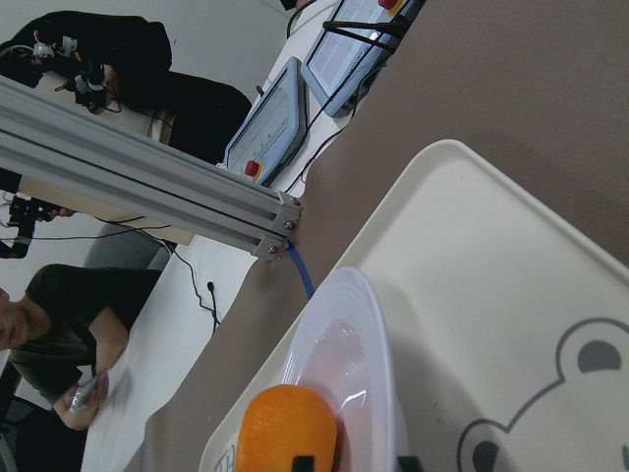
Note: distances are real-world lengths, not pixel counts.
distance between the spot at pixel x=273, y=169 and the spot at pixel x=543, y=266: 60.7 cm
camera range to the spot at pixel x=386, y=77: 40.3 cm
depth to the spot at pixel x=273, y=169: 78.5 cm
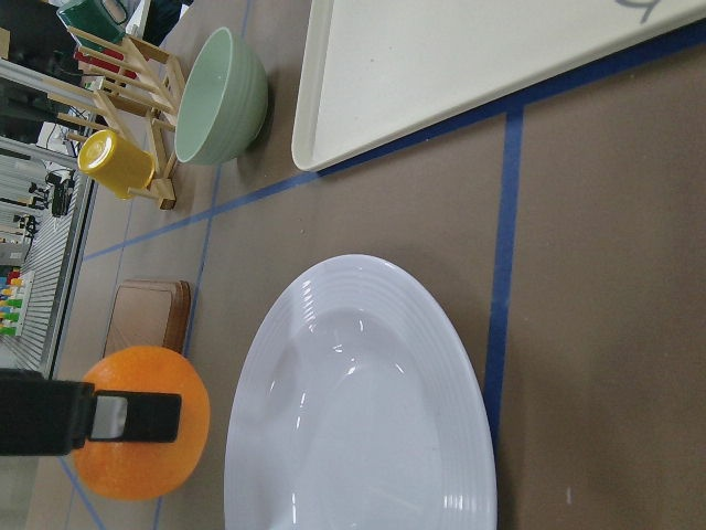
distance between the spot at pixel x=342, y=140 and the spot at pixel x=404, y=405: 20.1 cm
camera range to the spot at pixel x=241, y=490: 32.6 cm
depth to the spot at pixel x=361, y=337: 28.1 cm
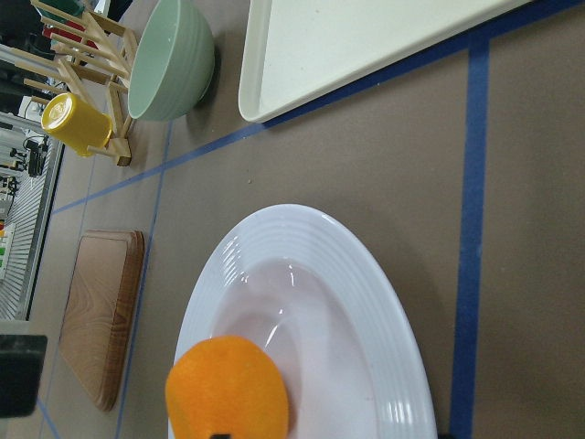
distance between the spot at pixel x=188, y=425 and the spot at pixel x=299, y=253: 10.1 cm
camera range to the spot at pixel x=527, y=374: 15.3 cm
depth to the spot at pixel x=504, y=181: 17.4 cm
